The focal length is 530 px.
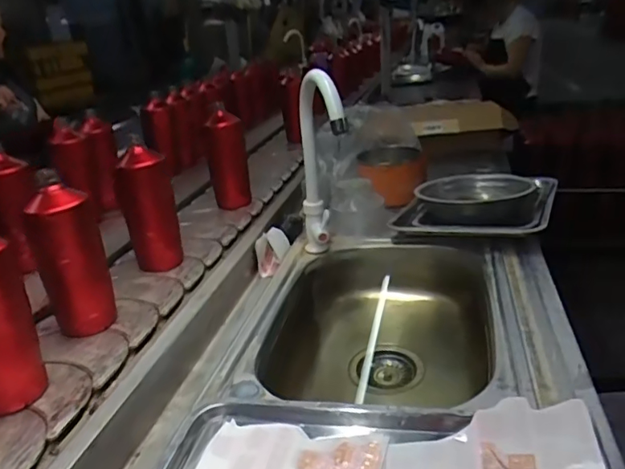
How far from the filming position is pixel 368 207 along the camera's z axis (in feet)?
3.289

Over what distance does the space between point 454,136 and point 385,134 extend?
32.4cm

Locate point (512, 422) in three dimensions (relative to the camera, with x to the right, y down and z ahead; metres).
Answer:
(0.186, 0.174, 0.494)

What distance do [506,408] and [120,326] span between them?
0.495 m

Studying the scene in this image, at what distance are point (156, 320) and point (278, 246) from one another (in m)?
0.311

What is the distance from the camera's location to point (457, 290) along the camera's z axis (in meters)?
0.884

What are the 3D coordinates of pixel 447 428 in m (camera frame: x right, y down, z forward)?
(0.130, 0.187, 0.513)

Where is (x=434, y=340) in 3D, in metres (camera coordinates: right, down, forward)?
(0.180, 0.156, 0.788)

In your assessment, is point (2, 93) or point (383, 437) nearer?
point (383, 437)

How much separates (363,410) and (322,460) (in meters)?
0.067

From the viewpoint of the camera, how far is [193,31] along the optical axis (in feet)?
8.124

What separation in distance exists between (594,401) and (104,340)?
22.55 inches

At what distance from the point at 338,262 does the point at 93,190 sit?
0.560 metres

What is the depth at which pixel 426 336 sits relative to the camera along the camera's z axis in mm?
789

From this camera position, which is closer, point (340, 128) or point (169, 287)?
point (340, 128)

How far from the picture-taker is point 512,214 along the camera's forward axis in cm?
90.6

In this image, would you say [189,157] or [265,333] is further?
[189,157]

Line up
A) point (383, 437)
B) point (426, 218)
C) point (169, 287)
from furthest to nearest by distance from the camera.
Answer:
point (426, 218) → point (169, 287) → point (383, 437)

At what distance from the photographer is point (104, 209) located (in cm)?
116.1

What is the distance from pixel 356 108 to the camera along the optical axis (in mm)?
1183

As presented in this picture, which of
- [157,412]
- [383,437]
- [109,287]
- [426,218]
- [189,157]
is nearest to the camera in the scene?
[383,437]

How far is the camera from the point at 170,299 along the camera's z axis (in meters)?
0.775

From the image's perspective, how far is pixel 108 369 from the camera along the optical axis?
627mm
